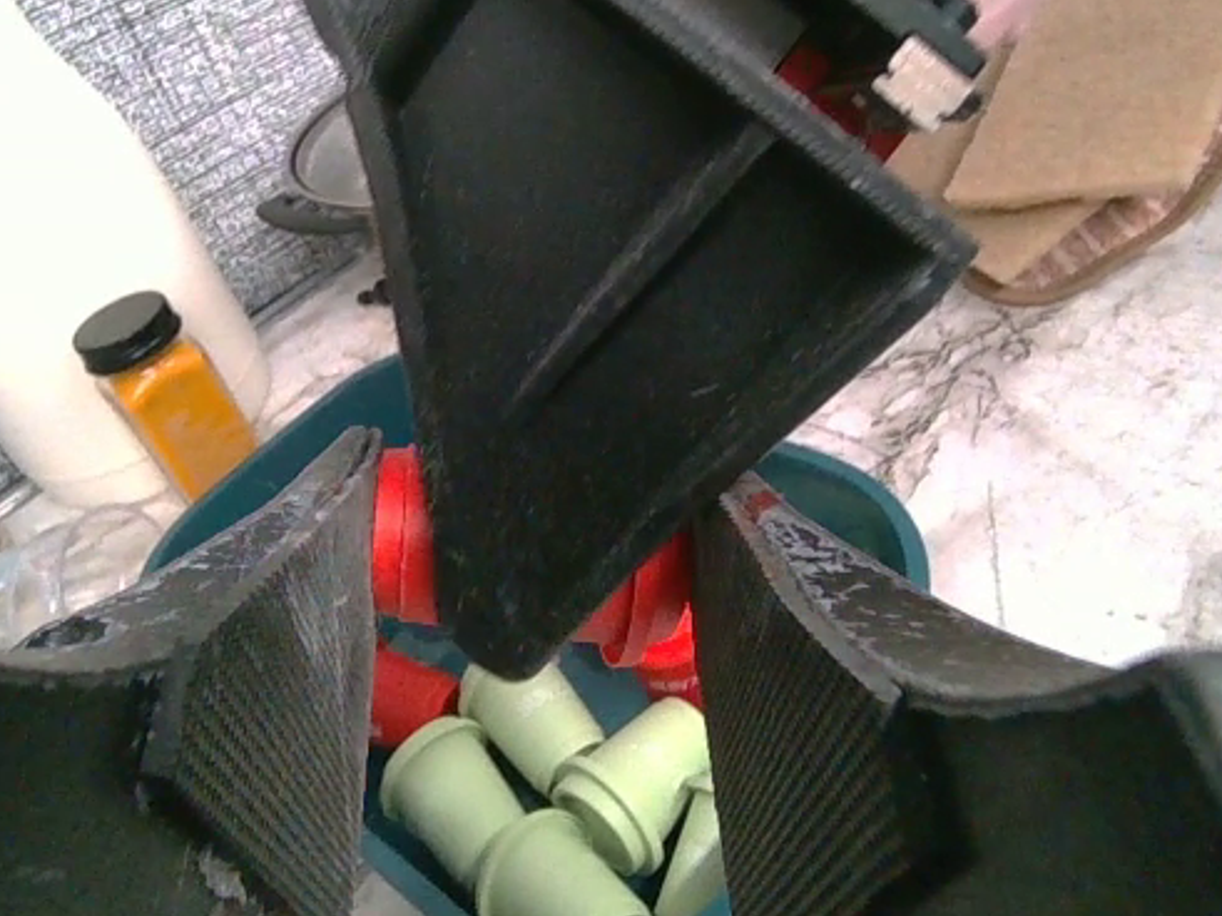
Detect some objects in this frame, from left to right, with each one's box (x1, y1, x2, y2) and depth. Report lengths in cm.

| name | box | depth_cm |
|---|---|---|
| orange spice bottle | [72, 291, 256, 500] | 40.9 |
| light green cup | [381, 717, 523, 889] | 27.7 |
| light green cup | [553, 697, 709, 876] | 26.0 |

